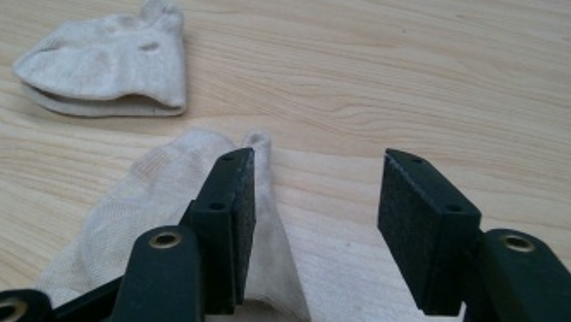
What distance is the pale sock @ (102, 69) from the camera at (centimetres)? 19.3 cm.
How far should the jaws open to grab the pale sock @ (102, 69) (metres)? 0.082 m.
